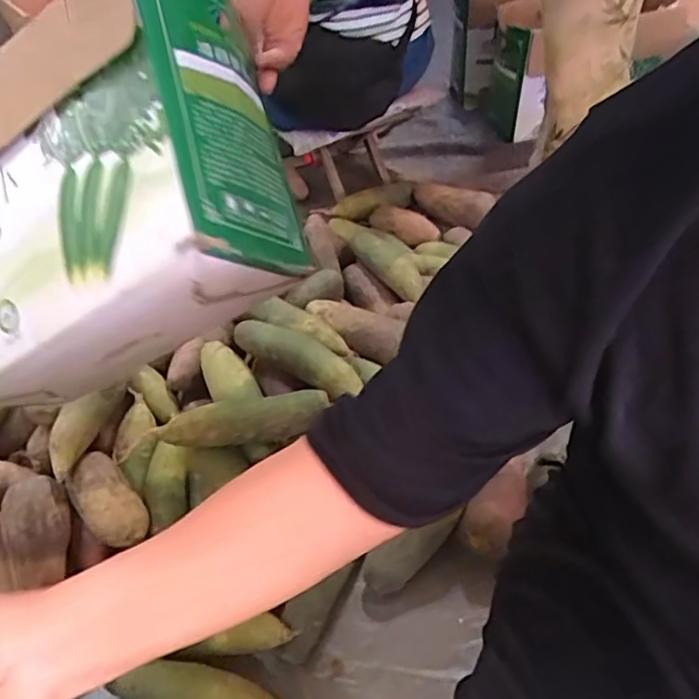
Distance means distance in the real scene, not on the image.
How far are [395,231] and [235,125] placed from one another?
70.0 cm

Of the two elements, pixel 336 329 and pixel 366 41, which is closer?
pixel 336 329

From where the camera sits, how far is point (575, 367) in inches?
9.50

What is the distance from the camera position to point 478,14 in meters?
1.445

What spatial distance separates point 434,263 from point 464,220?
0.608 ft

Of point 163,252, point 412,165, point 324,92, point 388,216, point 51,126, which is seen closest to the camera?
point 163,252

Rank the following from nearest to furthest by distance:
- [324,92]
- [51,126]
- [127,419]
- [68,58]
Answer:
[51,126], [68,58], [127,419], [324,92]

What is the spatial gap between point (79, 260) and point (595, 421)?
14.99 inches

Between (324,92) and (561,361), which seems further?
(324,92)

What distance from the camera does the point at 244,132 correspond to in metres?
0.490

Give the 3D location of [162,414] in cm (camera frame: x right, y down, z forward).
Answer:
(-26.2, 9.1, 87.1)

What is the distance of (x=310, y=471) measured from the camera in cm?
36.1

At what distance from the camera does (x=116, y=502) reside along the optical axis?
0.760m

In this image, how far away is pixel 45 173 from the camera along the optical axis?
48.9 centimetres

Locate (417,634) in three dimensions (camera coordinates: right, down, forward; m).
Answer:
(0.080, 0.333, 0.726)

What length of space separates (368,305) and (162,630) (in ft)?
2.495

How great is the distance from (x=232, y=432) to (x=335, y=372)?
0.509ft

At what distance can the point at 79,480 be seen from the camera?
771 millimetres

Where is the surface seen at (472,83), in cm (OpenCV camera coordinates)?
(30.4, -65.7, 153.0)

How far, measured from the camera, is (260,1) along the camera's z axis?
1.865ft

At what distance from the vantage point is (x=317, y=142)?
1.144 meters

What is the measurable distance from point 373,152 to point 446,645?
1024 mm
